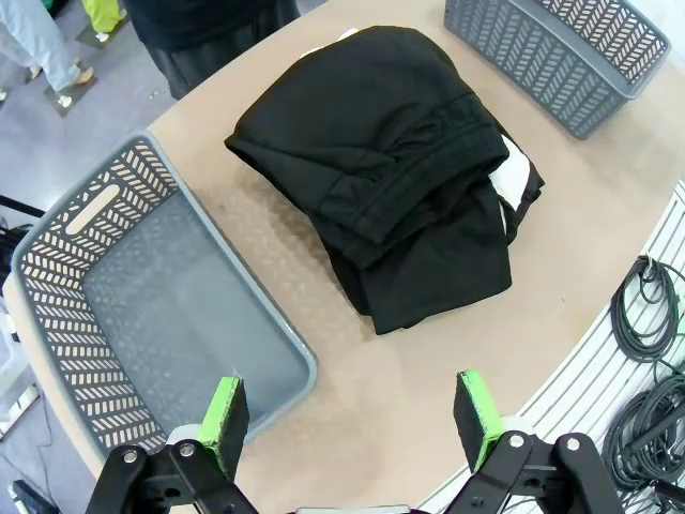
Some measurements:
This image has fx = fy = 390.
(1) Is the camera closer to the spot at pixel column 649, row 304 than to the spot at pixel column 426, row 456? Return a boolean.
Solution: false
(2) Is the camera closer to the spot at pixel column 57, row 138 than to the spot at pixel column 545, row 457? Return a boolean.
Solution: false
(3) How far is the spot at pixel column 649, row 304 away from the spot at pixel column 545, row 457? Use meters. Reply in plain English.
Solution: The distance separating the spot at pixel column 649, row 304 and the spot at pixel column 545, row 457 is roughly 0.655 m.
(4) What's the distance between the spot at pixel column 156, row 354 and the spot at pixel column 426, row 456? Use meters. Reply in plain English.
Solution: The real-world distance between the spot at pixel column 156, row 354 and the spot at pixel column 426, row 456 is approximately 0.327 m.
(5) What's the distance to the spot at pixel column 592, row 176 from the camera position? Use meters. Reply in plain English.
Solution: The spot at pixel column 592, row 176 lies at roughly 0.438 m from the camera.
